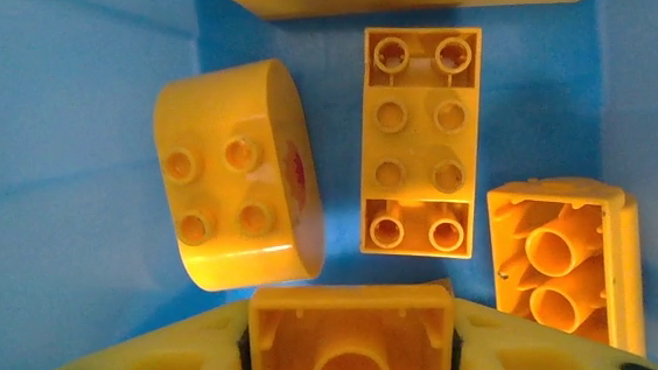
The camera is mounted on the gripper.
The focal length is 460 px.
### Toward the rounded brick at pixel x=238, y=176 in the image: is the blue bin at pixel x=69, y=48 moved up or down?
down

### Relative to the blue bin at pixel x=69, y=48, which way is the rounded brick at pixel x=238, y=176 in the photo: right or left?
right

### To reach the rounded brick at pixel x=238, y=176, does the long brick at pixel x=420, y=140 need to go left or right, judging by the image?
left

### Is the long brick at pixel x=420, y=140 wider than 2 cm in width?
yes

